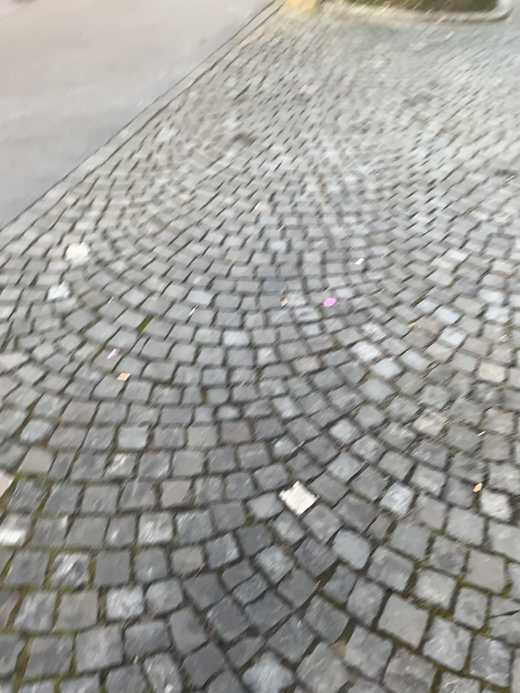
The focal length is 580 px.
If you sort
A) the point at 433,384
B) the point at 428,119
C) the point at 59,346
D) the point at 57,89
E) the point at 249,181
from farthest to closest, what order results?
the point at 57,89 → the point at 428,119 → the point at 249,181 → the point at 59,346 → the point at 433,384

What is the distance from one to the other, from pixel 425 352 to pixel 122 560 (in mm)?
1160

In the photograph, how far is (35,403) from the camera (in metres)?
1.83

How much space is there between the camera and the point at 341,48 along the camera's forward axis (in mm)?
4043

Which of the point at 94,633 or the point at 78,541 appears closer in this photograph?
the point at 94,633

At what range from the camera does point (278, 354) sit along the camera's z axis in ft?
6.43

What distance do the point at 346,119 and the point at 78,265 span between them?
1.81 m

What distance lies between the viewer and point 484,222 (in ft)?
8.27

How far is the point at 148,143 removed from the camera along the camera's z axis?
119 inches

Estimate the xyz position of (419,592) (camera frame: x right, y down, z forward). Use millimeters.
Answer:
(380, 600, 1360)

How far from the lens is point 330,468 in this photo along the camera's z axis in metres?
1.62

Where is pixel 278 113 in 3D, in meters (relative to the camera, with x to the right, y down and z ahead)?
(0.11, -1.29, 3.29)

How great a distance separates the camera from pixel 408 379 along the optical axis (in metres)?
1.87

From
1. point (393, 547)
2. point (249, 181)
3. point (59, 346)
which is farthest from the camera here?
point (249, 181)

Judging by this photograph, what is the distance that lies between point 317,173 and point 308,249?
2.06 feet

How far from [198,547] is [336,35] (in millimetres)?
3982

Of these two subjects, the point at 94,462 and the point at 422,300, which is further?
the point at 422,300

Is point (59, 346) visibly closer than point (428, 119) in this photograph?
Yes

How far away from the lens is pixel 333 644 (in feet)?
4.22

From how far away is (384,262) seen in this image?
7.59 ft

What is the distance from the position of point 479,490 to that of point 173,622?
86cm

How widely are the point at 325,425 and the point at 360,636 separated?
604 mm

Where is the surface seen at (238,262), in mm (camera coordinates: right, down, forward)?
(-83, -308, 2318)
